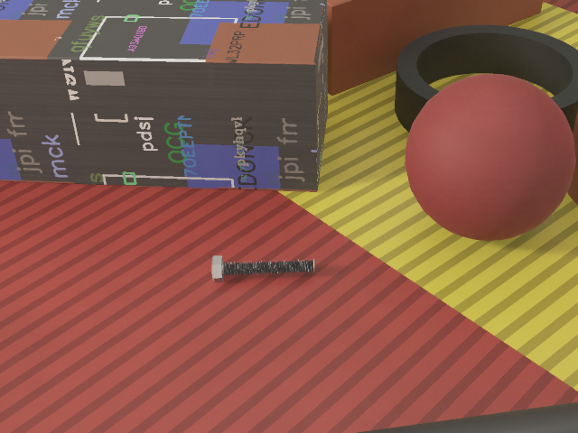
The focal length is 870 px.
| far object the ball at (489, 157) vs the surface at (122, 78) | the surface at (122, 78) |
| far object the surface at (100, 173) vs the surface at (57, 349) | the surface at (100, 173) |
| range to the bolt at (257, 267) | 34.1 cm |
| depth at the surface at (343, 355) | 31.1 cm |
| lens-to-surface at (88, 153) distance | 38.9 cm |
